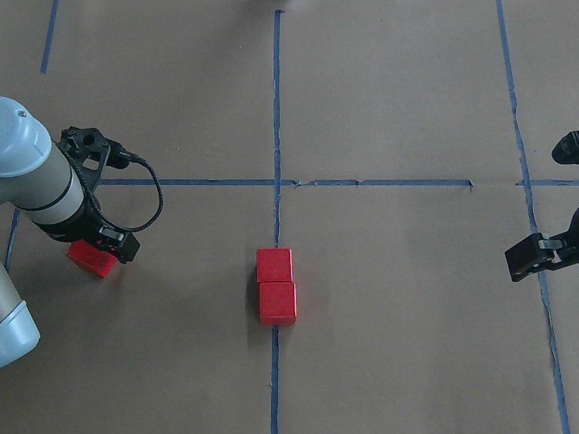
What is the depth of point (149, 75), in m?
0.972
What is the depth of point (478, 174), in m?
0.905
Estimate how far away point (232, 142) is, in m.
0.927
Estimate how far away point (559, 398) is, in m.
0.788
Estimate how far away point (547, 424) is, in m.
0.769
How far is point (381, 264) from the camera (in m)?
0.854
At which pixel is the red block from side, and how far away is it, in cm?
(277, 300), 77.9 cm
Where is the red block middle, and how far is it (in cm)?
(273, 263), 79.4 cm
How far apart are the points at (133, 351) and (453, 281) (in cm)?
47.7
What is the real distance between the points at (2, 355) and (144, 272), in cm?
31.1
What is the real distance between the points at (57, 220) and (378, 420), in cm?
48.5
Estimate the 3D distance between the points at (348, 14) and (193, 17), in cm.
27.9
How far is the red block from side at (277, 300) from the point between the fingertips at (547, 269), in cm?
34.5
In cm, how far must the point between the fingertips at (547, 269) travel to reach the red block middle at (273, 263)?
35.2
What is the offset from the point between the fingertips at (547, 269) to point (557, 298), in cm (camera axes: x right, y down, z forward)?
7.8, 4.7, 13.8
